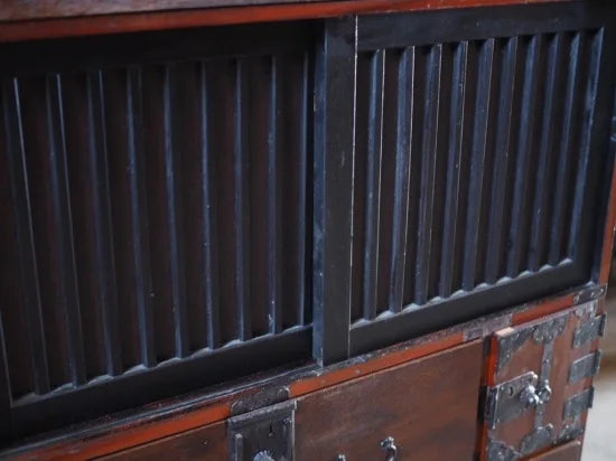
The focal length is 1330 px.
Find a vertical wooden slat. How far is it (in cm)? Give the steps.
Position in the image: (333, 189)
Edges: (329, 360), (336, 21)
Span in the image = √((336 − 329)² + (360 − 21)²) = 339 px
Physical span ≈ 37.8 cm
Depth = focal length × physical span / span in the image = 1330 × 37.8 / 339 = 148.3 cm
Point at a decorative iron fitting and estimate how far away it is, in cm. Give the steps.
Position in the image: (511, 398)
Edges: (485, 419), (538, 378)
Span in the image = √((538 − 485)² + (419 − 378)²) = 67 px
Physical span ≈ 8.7 cm
Depth = focal length × physical span / span in the image = 1330 × 8.7 / 67 = 172.7 cm
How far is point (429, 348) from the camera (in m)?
1.639
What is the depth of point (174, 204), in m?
1.416
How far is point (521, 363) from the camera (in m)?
1.734
